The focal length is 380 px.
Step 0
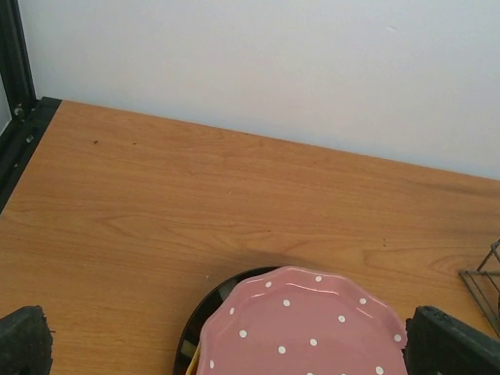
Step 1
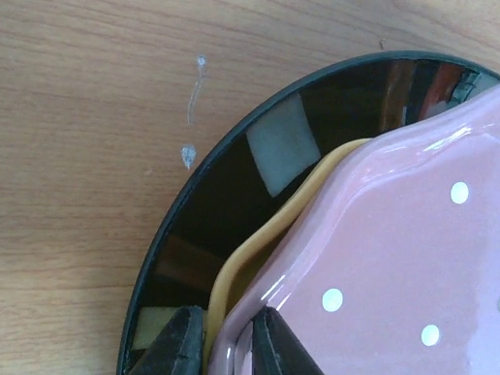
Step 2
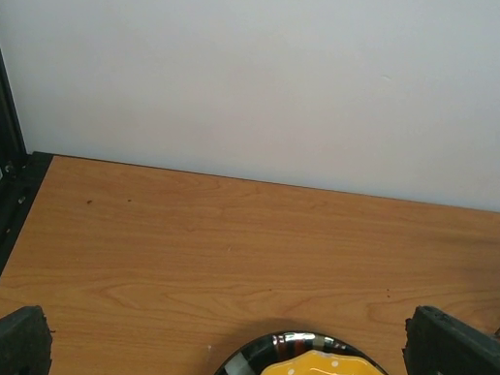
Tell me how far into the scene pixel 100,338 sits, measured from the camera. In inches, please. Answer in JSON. {"estimate_in": 14.3}
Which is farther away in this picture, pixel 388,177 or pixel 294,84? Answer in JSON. {"estimate": "pixel 388,177"}
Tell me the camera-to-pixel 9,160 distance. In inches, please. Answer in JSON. {"estimate_in": 19.9}
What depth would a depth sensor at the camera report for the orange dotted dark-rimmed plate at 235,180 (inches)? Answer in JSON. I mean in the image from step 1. {"estimate_in": 4.3}
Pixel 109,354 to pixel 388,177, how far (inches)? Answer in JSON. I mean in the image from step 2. {"estimate_in": 18.2}
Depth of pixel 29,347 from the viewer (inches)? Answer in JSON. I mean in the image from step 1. {"estimate_in": 4.5}
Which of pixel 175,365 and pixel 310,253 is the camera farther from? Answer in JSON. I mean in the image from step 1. {"estimate": "pixel 310,253"}
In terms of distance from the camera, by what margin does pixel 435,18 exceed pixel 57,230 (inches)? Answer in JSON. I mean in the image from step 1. {"estimate_in": 2.5}
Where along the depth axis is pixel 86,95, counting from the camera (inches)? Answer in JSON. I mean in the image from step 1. {"estimate_in": 4.8}
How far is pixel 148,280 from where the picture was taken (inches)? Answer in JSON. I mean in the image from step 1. {"estimate_in": 3.9}
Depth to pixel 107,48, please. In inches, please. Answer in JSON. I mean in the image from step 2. {"estimate_in": 16.8}
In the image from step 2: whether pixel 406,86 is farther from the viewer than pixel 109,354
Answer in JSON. {"estimate": true}
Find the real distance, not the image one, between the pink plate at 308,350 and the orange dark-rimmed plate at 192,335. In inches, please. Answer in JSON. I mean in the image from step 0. {"estimate_in": 4.0}
